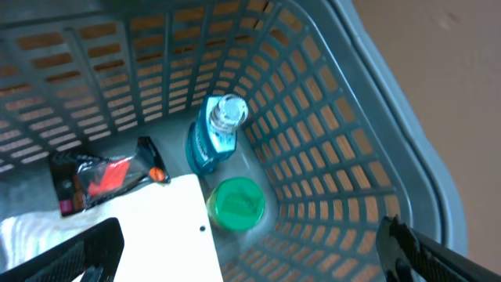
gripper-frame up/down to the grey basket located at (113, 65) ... Up 0.034 meters
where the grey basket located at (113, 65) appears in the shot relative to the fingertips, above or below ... Above
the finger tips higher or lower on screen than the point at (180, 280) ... Higher
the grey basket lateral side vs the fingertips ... Left
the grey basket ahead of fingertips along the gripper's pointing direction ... 0.164 meters
